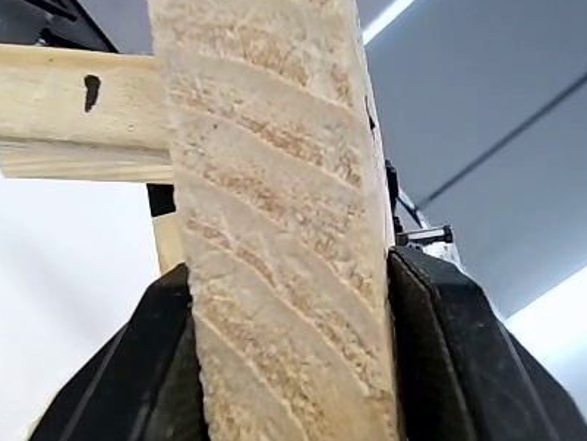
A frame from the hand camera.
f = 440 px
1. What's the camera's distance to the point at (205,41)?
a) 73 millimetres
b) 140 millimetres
a)
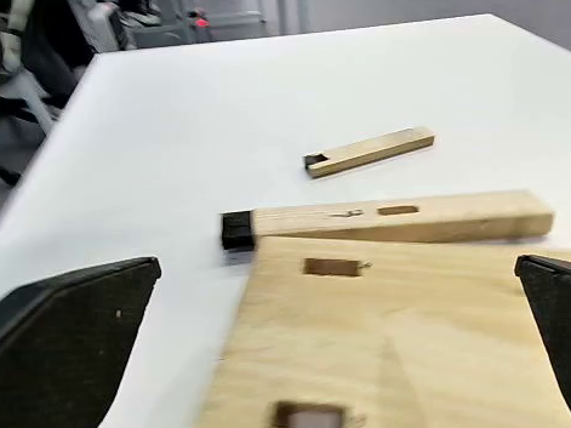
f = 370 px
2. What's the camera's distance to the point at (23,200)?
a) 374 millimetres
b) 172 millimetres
a)
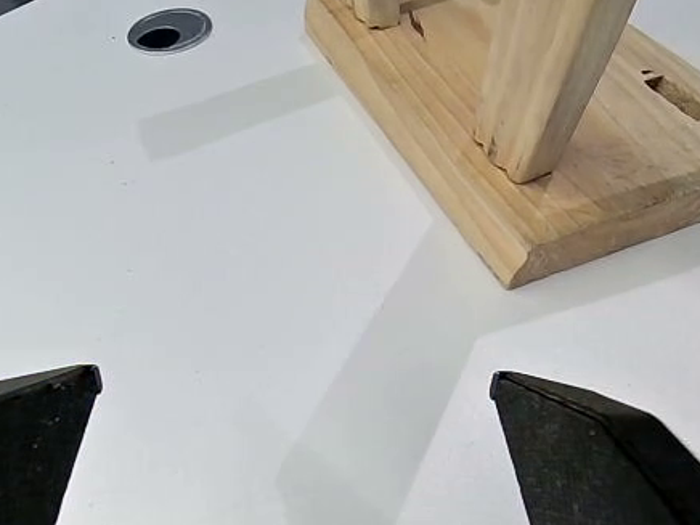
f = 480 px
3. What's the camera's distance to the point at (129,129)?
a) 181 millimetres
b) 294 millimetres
b)
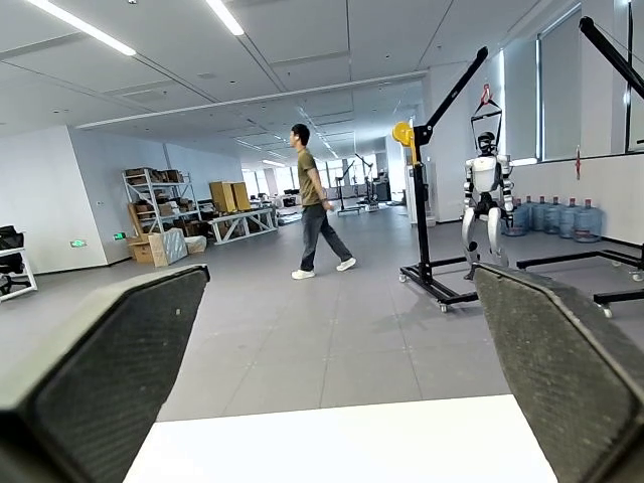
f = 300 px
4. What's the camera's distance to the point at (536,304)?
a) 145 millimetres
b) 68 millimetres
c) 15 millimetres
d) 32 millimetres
b)
